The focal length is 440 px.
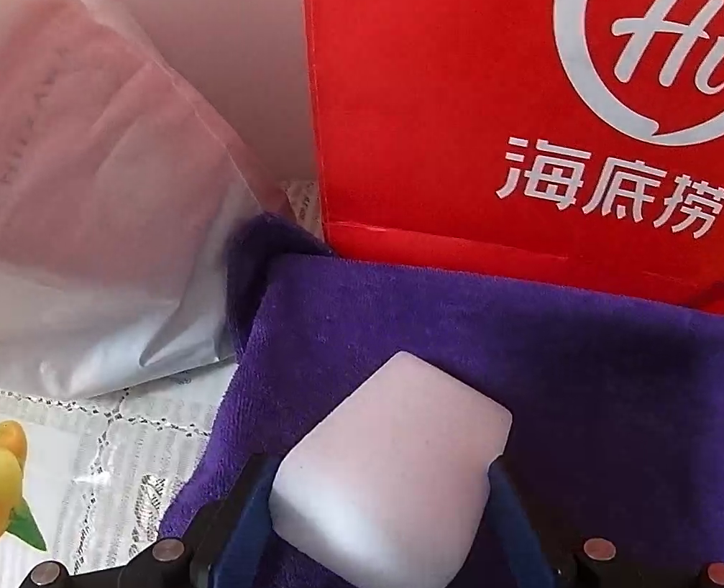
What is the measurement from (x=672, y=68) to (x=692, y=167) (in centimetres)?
4.1

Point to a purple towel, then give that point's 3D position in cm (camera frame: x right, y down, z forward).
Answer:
(606, 397), at (11.2, 4.5, 17.7)

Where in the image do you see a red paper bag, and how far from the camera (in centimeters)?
(534, 67), 11.4 centimeters

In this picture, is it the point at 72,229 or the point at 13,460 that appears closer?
the point at 72,229

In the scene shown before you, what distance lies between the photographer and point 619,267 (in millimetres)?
167

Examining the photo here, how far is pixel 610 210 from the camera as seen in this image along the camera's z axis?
0.148 meters

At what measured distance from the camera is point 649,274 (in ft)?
0.545

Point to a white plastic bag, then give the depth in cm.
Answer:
(31, 175), 9.2 cm

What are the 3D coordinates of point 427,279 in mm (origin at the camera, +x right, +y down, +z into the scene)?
(27, -6, 181)

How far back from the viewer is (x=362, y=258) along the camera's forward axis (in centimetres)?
19.0

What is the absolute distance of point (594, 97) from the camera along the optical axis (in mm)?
117

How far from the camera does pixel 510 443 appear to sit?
0.545 ft

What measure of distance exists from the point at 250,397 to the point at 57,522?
0.113m

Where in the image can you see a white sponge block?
(390, 469)

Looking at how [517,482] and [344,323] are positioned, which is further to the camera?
[344,323]

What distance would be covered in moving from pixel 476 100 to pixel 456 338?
0.096 metres

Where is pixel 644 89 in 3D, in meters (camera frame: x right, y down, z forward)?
(0.087, -0.069, 0.109)

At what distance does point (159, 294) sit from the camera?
152 millimetres

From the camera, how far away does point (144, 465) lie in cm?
16.1

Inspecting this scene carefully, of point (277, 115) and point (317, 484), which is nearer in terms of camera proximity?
point (317, 484)

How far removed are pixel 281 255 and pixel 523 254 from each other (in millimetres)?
99
